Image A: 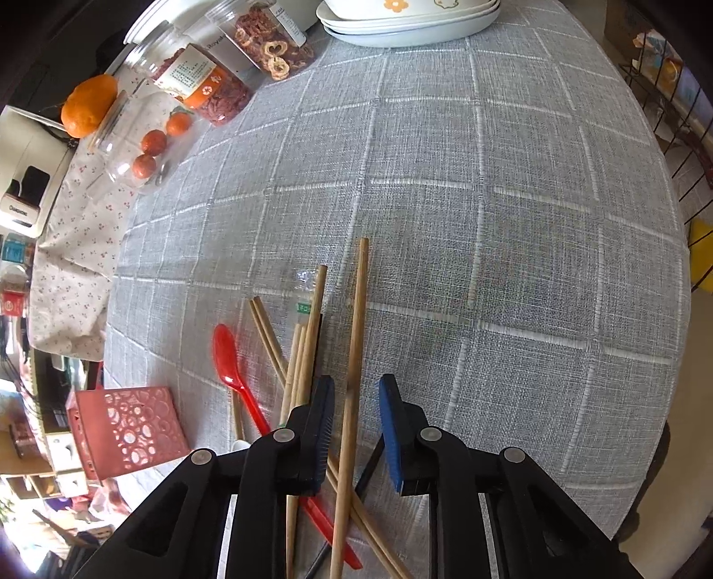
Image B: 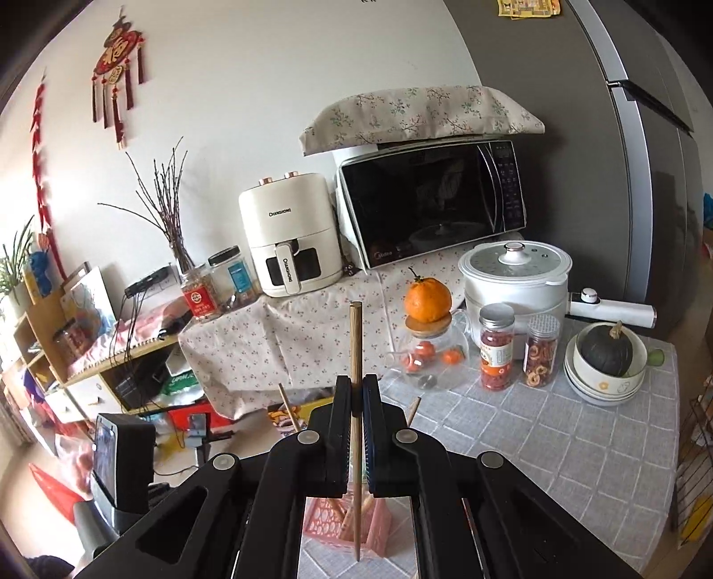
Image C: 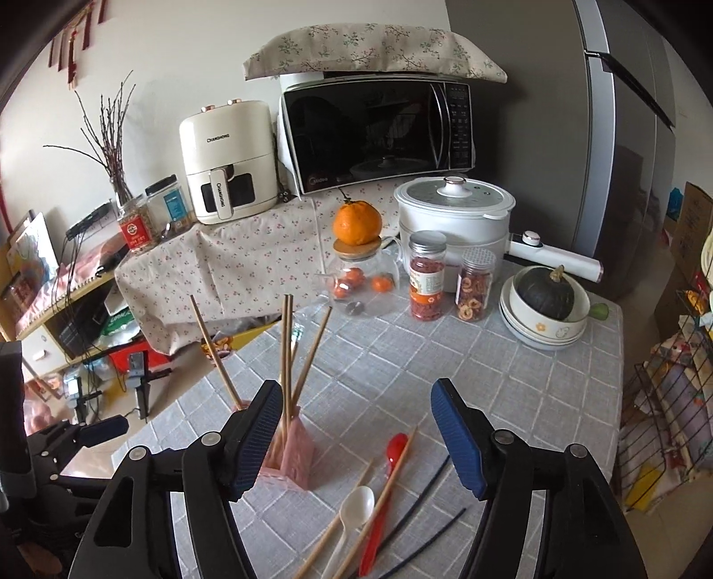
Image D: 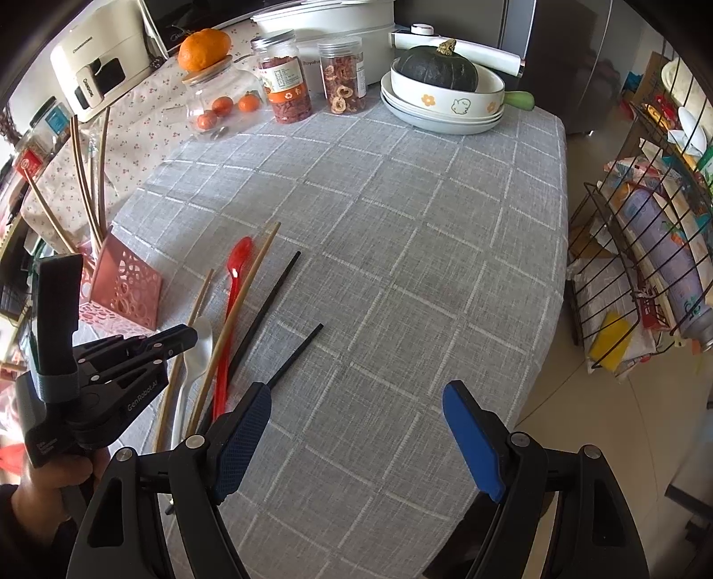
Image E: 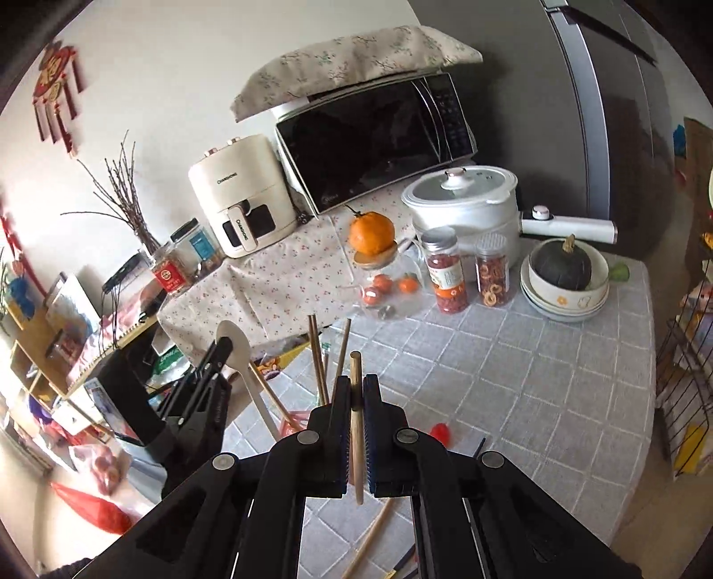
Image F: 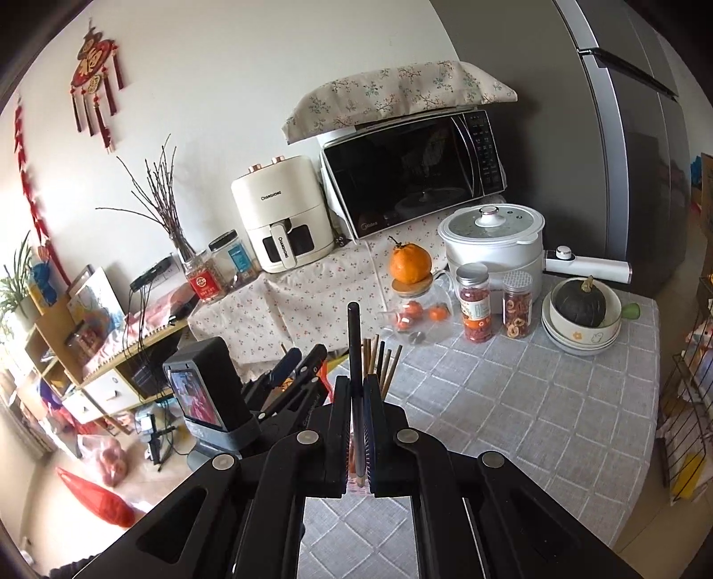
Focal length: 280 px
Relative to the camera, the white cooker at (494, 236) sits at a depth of 45.2 cm.
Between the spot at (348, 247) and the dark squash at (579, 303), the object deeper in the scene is the spot at (348, 247).
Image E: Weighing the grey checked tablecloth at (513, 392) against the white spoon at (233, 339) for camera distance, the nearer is the white spoon.
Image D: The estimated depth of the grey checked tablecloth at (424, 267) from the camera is 22.8 cm.
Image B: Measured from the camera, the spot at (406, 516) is 28.3 cm away.
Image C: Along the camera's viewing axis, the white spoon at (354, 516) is 24.5 cm out.
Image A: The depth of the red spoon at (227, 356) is 16.5 cm.
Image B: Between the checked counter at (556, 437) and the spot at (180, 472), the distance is 106.1 cm.
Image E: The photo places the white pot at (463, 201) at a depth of 39.5 cm.
